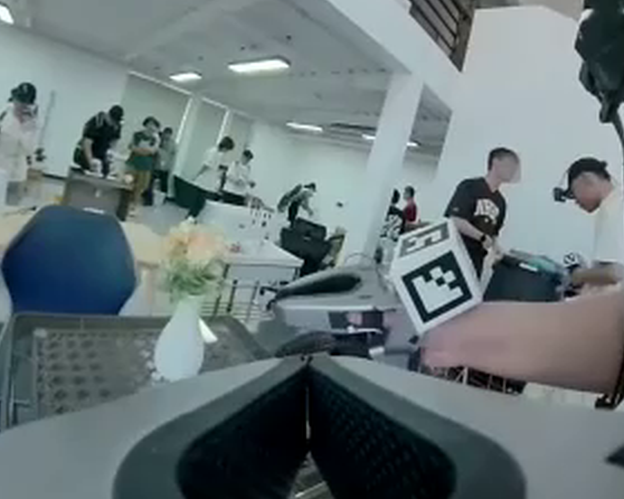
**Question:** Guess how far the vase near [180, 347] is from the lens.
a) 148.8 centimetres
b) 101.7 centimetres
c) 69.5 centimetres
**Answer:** c

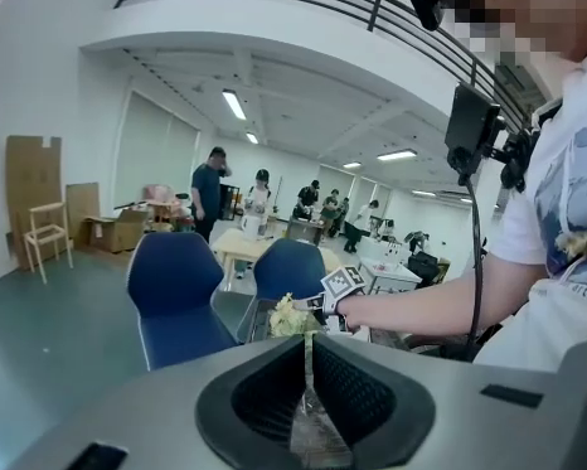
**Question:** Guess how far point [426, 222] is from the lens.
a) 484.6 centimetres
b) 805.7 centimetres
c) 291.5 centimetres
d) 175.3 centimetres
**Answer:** a

